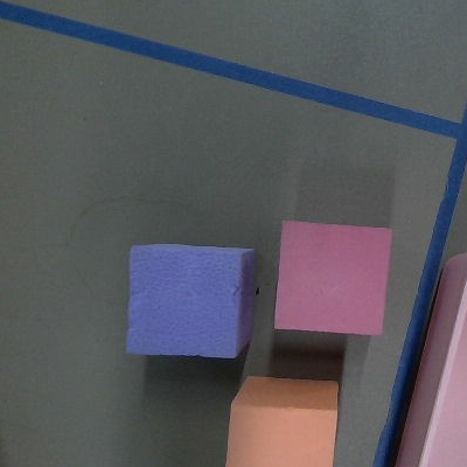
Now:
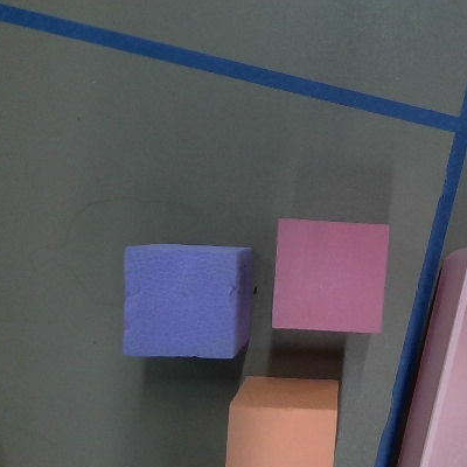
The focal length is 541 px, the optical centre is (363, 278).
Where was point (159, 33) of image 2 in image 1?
[166, 35]
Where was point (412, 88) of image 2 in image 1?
[416, 94]
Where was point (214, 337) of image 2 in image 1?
[217, 337]
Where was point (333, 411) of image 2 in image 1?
[333, 412]
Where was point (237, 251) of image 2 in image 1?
[241, 252]
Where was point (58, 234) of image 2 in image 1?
[63, 232]
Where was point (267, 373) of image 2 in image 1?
[268, 373]
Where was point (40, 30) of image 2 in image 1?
[49, 31]
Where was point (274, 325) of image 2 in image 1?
[277, 325]
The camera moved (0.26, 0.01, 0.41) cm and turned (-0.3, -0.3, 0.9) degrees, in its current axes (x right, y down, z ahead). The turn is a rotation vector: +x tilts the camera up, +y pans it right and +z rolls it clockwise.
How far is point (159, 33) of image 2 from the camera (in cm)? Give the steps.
Same point in image 1: (166, 35)
Lens distortion: small
Without the rotation = (166, 35) rotated by (0.3, 0.3, -0.9) degrees = (165, 35)
Shift in x = 165 - 159 = 6 px, too small to triangulate
Estimated depth ≈ 33.1 cm
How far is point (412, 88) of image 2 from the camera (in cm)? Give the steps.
Same point in image 1: (416, 94)
Lens distortion: small
Without the rotation = (416, 94) rotated by (0.3, 0.3, -0.9) degrees = (416, 90)
Shift in x = 416 - 412 = 4 px, too small to triangulate
Estimated depth ≈ 34.3 cm
